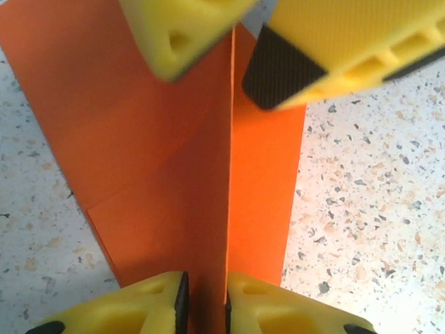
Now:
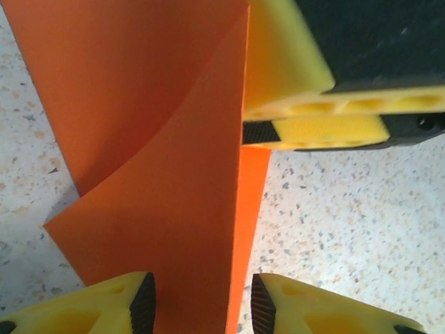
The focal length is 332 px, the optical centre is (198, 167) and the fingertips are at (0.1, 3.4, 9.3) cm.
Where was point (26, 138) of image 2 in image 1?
[37, 174]
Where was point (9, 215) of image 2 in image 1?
[44, 250]
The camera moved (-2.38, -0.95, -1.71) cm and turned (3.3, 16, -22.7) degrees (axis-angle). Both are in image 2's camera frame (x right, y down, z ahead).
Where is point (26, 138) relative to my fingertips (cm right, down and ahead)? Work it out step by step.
Match in image 1: (37, 174)
Lens distortion: small
Without the rotation = (37, 174) rotated by (-3.3, -16, 22.7) degrees = (-87, 100)
Shift in x = -87 - 26 = -113 px
Pixels from centre = -87 - 198 = -285 px
Depth = (focal length * move right - pixels from centre * move ahead) / shift = (332 * (-2.38) - (-285) * (-1.71)) / (-113) = (-790.16 - 487.35) / (-113) = -1277.51 / (-113) = 11.3 cm
Right of the camera = (x - centre x) * depth / focal length = (26 - 198) * 11.3 / 332 = -5.9 cm
Down from the camera = (y - centre y) * depth / focal length = (138 - 167) * 11.3 / 332 = -1.0 cm
Offset = (right, down, depth) - fingertips = (-5.9, -1.0, 11.3) - (0.1, 3.4, 9.3) = (-6.0, -4.4, 2.0) cm
If I closed now, would that point be between the fingertips? no
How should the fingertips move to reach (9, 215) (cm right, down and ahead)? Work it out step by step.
Match in image 1: (44, 250)
Lens distortion: small
Without the rotation = (44, 250) rotated by (-3.3, -16, 22.7) degrees = (-122, 188)
Shift in x = -122 - 9 = -131 px
Pixels from centre = -122 - 198 = -320 px
Depth = (focal length * move right - pixels from centre * move ahead) / shift = (332 * (-2.38) - (-320) * (-1.71)) / (-131) = (-790.16 - 547.2) / (-131) = -1337.36 / (-131) = 10.2 cm
Right of the camera = (x - centre x) * depth / focal length = (9 - 198) * 10.2 / 332 = -5.8 cm
Down from the camera = (y - centre y) * depth / focal length = (215 - 167) * 10.2 / 332 = 1.5 cm
Offset = (right, down, depth) - fingertips = (-5.8, 1.5, 10.2) - (0.1, 3.4, 9.3) = (-5.9, -1.9, 0.9) cm
If I closed now, would that point be between the fingertips? no
